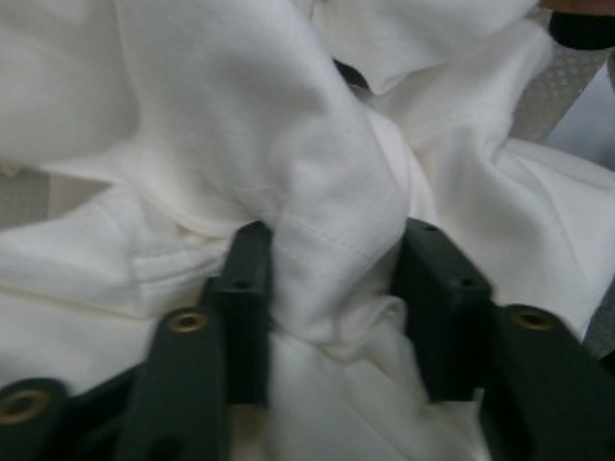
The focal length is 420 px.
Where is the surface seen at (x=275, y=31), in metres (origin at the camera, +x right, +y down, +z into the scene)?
(-0.006, -0.038, 0.080)

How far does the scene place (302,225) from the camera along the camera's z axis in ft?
0.28

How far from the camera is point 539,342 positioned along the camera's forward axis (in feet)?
0.22

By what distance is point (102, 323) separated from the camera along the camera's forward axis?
89mm

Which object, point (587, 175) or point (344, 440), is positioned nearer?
point (344, 440)

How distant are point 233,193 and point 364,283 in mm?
37

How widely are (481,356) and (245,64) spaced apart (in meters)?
0.07

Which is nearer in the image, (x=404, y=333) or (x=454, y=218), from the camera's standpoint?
(x=404, y=333)

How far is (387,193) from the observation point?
91 mm

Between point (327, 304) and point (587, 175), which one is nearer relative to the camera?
point (327, 304)

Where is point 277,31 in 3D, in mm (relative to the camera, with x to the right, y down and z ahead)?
(-6, -38, 80)

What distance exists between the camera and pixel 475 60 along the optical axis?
127 millimetres

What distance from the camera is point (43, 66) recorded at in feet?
0.39

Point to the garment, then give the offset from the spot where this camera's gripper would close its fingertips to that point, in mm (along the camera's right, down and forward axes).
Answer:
[337,219], offset (1, -10, -28)

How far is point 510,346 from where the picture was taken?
0.07m

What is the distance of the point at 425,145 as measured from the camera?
4.86 inches

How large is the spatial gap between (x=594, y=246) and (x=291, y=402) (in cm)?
9.0
